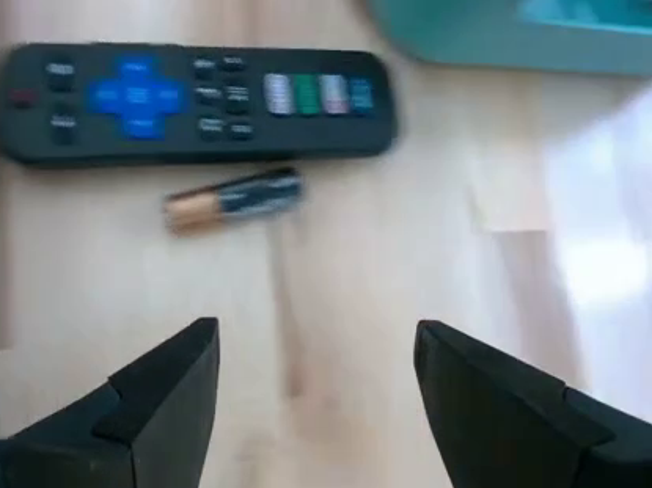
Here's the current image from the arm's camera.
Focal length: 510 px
(1) Does the point at x=567, y=281 or the point at x=244, y=68 sit farther from the camera?
Solution: The point at x=567, y=281 is farther.
(2) Judging by depth only, is the point at x=271, y=280 nearer to the viewer than the point at x=574, y=88?
Solution: Yep.
(3) What's the z-distance of the point at x=280, y=477 from the camera in millimetres?
Solution: It's 170 millimeters away.
(4) For this image, determine the depth of the point at x=164, y=256. Answer in millimetres.
Solution: I'd say 170 millimeters.
(5) Looking at this photo, what's the depth of the point at x=384, y=18 in millimetres?
Solution: Close to 213 millimeters.
(6) Give me the direct distance from the point at x=280, y=477 to the point at x=164, y=256. Answer in millimetres.
Solution: Just about 85 millimeters.
